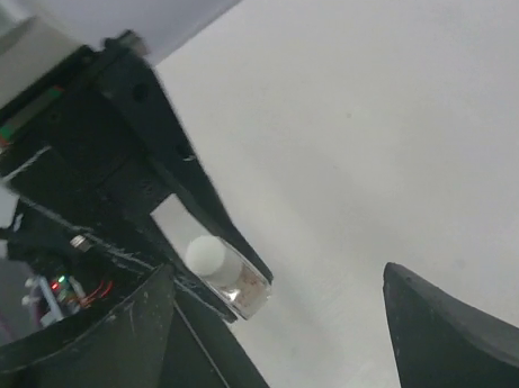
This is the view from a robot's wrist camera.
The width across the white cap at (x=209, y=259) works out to 1.7 cm.
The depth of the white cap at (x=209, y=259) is 18.1 cm.
